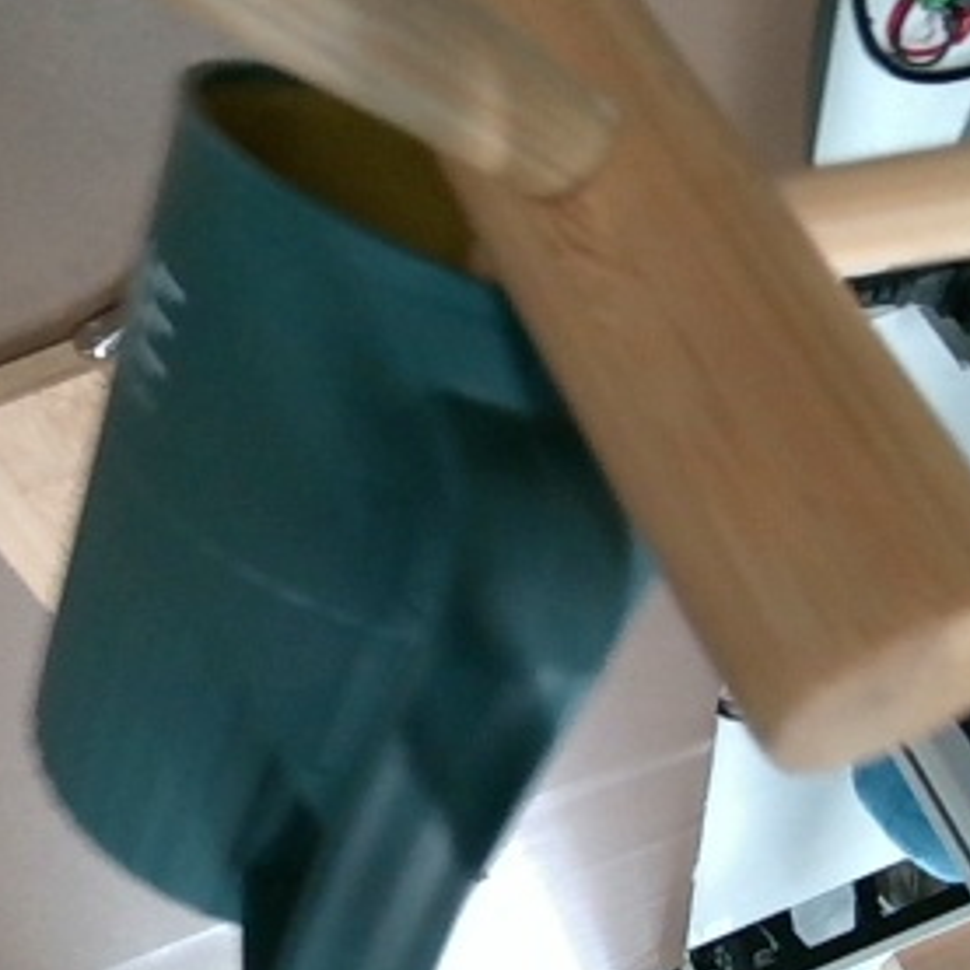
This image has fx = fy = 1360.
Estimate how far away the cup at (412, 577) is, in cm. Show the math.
True size: about 5.9 cm
Opposite edges: (87, 502), (626, 628)
Size in pixels = sqrt((626 - 87)^2 + (628 - 502)^2) = 554 px
Distance from the camera = focal length * true size / size in pixels = 1360 * 5.9 / 554 = 14.5 cm
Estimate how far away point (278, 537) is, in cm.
13.1
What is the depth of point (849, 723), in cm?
9.9
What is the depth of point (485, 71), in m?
0.098
